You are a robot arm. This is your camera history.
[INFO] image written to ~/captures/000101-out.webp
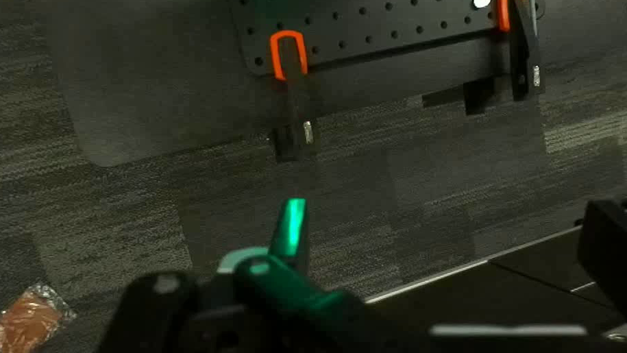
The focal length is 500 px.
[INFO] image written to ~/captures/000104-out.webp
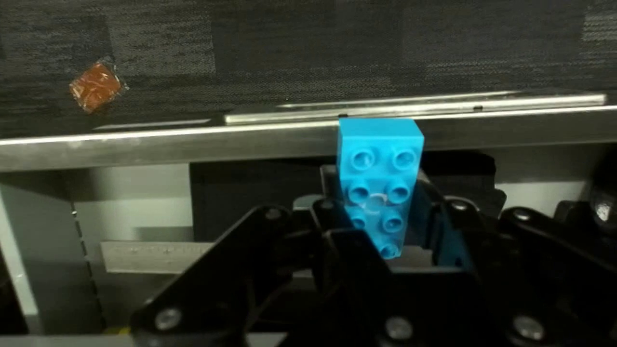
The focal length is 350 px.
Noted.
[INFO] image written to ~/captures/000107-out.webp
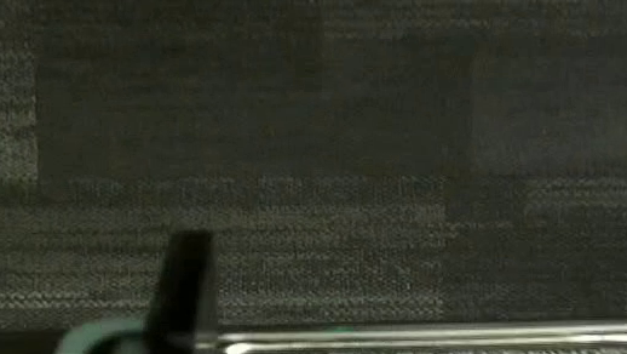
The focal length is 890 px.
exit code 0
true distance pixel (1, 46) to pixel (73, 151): 0.5 ft
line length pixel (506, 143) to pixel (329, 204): 0.8 ft
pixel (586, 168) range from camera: 3.9 ft
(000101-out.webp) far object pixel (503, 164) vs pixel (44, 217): pixel (503, 164)
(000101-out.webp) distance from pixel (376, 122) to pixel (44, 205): 2.8 ft
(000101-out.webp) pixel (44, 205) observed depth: 4.0 ft
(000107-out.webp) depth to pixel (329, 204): 3.9 ft
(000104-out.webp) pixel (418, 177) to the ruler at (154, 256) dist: 0.7 ft
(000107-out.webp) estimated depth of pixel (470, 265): 3.9 ft
